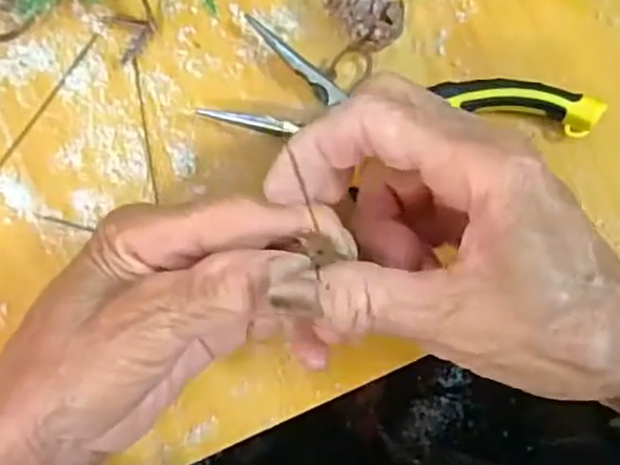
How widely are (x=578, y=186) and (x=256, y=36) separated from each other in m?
0.146

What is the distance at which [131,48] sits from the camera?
0.974 ft

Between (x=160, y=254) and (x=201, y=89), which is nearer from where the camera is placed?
(x=160, y=254)

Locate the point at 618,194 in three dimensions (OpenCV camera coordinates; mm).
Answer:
(129, -16, 281)

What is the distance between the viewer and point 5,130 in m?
0.300

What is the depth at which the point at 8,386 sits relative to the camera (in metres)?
0.229

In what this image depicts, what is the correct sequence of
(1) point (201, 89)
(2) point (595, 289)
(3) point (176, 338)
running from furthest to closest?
(1) point (201, 89), (3) point (176, 338), (2) point (595, 289)

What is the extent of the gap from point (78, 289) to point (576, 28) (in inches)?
8.58

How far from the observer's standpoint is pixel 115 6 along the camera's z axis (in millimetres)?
299

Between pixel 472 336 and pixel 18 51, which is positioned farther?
pixel 18 51

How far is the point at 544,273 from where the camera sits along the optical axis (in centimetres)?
19.0

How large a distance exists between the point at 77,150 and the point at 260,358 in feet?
0.367

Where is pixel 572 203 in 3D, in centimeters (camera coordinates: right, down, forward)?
(7.7, -0.9, 19.9)

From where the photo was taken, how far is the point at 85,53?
29.9cm

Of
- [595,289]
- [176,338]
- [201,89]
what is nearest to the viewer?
[595,289]

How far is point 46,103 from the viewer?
300 mm

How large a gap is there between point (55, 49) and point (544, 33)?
200 mm

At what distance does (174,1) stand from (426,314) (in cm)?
17.8

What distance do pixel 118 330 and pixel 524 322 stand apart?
119 millimetres

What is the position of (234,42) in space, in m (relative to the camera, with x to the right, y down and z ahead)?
(-0.030, -0.077, 0.294)

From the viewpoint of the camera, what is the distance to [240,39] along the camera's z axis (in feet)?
0.964

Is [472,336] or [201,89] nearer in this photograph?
[472,336]

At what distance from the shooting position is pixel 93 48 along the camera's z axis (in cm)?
29.9
